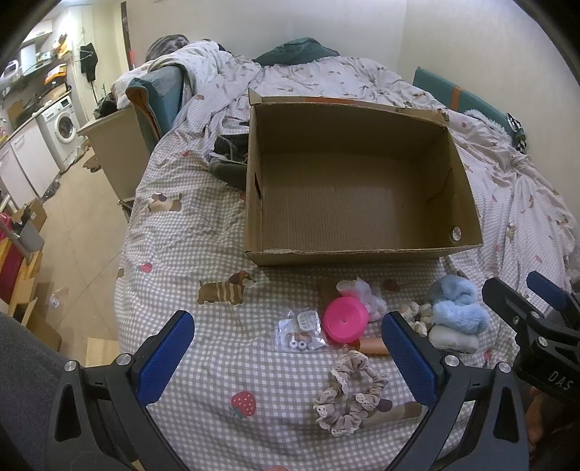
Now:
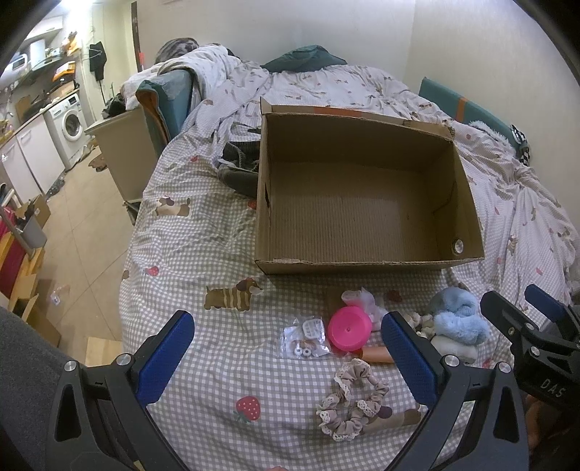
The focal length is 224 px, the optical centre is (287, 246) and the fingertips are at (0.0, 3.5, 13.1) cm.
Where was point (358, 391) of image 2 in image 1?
[356, 384]
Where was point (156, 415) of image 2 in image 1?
[153, 413]
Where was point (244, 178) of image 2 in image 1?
[236, 170]
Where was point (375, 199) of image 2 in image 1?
[369, 188]
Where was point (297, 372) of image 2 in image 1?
[292, 366]
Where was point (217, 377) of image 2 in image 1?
[211, 372]
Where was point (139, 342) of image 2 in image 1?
[135, 340]
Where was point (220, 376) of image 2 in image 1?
[214, 372]
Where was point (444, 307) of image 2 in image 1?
[443, 296]
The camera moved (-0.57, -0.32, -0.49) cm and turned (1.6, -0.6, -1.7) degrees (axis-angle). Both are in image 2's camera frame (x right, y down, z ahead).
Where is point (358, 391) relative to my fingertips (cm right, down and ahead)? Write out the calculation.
In image 1: (356, 384)
Lens distortion: too large to triangulate
Depth by eye ≈ 17.5 cm
Right of the camera ≈ 6.8 cm
Down from the camera ≈ 14.1 cm
From the fingertips = (right, down, depth) - fingertips = (6.8, 14.1, 17.5) - (0.0, 3.5, 13.1) = (6.8, 10.6, 4.4) cm
Between the fingers? no
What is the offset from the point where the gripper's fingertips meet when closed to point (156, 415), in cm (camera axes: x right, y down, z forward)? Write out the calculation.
In image 1: (153, 413)
Lens distortion: too large to triangulate
Depth by eye ≈ 14.5 cm
Right of the camera ≈ -13.0 cm
Down from the camera ≈ 16.9 cm
From the fingertips = (right, down, depth) - fingertips = (-13.0, 16.9, 14.5) - (0.0, 3.5, 13.1) = (-13.0, 13.4, 1.4) cm
Between the fingers? no
